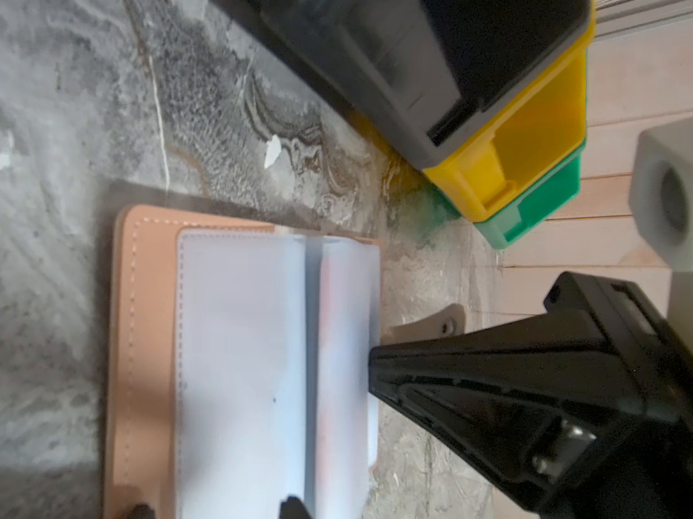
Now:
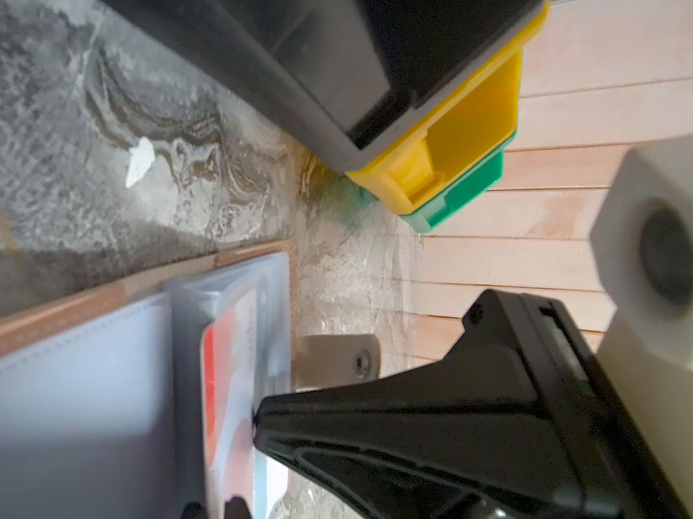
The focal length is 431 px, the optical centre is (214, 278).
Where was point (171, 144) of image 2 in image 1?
[291, 142]
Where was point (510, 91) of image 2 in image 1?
[576, 102]
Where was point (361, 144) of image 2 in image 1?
[437, 142]
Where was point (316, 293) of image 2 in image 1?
[397, 287]
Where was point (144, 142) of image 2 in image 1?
[275, 138]
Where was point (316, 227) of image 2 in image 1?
[396, 228]
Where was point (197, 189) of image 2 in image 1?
[307, 177]
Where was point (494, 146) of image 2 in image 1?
[564, 155]
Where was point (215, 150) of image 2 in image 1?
[319, 150]
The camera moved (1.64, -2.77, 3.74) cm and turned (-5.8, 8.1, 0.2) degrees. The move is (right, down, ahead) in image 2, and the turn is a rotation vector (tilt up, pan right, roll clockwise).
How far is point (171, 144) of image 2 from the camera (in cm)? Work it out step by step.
In image 1: (291, 142)
Lens distortion: small, but non-square pixels can throw off triangulation
Estimated depth ≈ 11.0 cm
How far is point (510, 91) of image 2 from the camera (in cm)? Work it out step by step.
In image 1: (576, 102)
Lens distortion: small, but non-square pixels can throw off triangulation
Estimated depth ≈ 21.9 cm
